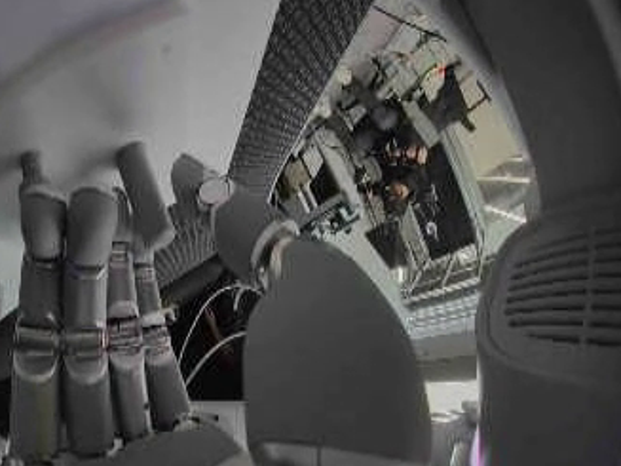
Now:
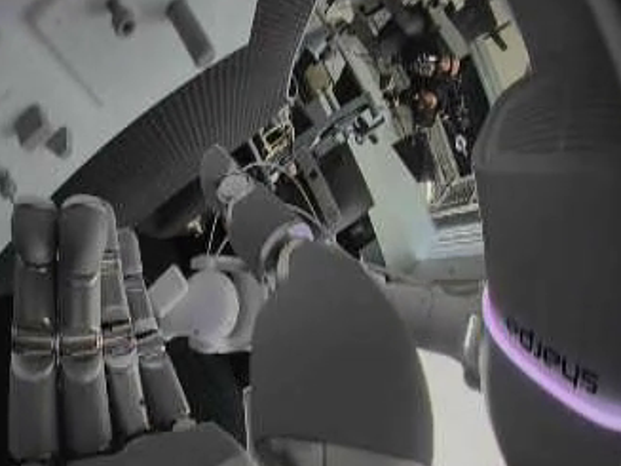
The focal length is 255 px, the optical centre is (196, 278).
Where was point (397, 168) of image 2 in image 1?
[370, 256]
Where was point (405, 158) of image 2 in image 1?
[378, 247]
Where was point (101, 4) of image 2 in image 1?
[11, 161]
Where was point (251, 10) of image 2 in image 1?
[233, 141]
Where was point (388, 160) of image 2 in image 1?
[360, 249]
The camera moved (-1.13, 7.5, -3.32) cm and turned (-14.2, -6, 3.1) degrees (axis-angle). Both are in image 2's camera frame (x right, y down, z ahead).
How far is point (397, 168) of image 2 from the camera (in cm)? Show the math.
Match in image 1: (370, 256)
Lens distortion: too large to triangulate
Depth by eye ≈ 247.1 cm
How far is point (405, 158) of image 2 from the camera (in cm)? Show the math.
Match in image 1: (378, 247)
Lens distortion: too large to triangulate
Depth by eye ≈ 220.1 cm
